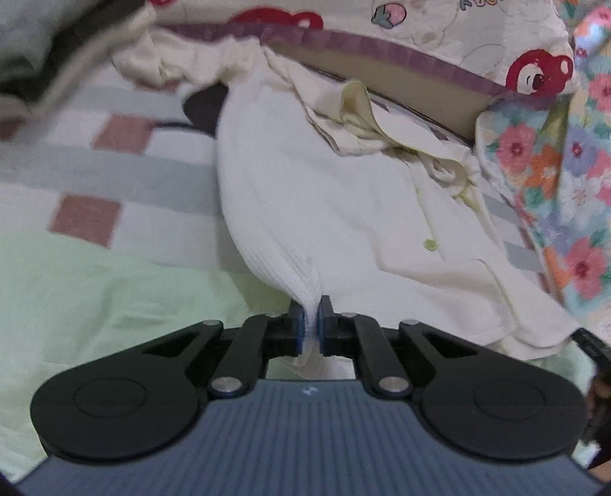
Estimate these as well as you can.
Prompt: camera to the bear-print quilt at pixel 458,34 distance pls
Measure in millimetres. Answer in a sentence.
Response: The bear-print quilt at pixel 458,34 sits about 431 mm away.

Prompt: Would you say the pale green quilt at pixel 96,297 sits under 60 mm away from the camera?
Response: No.

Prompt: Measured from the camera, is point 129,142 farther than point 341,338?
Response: Yes.

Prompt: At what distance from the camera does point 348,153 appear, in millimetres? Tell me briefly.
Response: 330 mm.

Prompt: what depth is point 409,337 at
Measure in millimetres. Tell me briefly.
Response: Somewhere near 84 mm.

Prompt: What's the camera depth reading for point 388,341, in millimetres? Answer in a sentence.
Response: That's 83 mm.

